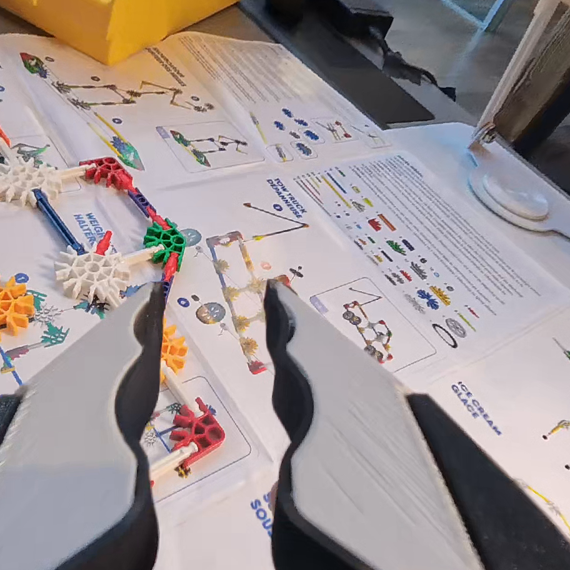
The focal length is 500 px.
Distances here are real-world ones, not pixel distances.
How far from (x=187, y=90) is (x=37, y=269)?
0.760 ft

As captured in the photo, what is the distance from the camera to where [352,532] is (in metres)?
0.068

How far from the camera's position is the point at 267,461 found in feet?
0.718

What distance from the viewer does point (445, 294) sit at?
361 millimetres

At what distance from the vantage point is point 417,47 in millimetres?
3145

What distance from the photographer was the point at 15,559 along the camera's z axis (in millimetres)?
58

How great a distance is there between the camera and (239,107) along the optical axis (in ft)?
1.408

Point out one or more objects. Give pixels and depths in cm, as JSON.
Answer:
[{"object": "white connector", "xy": [92, 272], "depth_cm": 25.4}, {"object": "orange connector", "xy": [4, 301], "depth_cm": 21.7}, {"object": "white document stand", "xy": [530, 194], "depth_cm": 49.3}, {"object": "instruction sheet", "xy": [335, 233], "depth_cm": 35.8}, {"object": "green connector", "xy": [165, 239], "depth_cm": 28.3}]

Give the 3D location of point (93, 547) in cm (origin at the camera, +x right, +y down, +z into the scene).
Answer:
(-2.5, 3.5, 6.1)

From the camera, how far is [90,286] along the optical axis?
24.2 cm

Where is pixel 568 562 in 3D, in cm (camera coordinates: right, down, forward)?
(3.6, 3.7, 6.8)

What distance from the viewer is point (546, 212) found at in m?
0.477
